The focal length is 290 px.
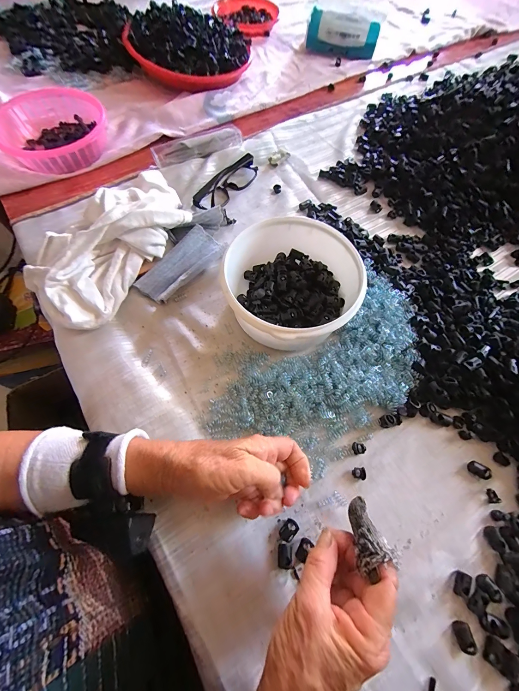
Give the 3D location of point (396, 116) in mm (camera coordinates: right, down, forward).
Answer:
(253, -423, 531)

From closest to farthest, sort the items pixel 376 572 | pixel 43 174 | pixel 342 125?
1. pixel 376 572
2. pixel 43 174
3. pixel 342 125

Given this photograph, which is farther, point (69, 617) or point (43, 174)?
point (43, 174)

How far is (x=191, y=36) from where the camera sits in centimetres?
59.9

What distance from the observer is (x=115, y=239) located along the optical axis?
379 millimetres

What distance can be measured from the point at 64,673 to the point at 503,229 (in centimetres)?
71.0

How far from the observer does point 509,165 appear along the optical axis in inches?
17.20

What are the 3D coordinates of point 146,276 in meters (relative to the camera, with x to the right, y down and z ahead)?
(-0.155, -0.095, 0.393)

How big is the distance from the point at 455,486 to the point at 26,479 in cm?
40.9

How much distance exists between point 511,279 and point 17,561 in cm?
63.8

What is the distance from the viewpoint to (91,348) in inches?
13.97

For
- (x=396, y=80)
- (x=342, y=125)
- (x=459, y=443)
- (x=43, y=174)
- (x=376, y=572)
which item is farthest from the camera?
(x=396, y=80)

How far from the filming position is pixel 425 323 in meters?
0.352

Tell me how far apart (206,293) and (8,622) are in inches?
13.61

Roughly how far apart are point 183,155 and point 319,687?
2.126 ft

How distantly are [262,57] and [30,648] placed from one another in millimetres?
1004

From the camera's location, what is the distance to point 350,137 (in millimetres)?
541

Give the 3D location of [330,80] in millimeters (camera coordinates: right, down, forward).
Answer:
(157, -586, 638)

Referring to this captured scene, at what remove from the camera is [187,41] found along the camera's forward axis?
0.597 meters

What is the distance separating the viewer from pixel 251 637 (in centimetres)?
24.9

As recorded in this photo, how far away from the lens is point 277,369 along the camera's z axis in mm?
342

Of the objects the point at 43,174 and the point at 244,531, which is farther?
the point at 43,174

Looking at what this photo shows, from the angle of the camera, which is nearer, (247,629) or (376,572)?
(376,572)
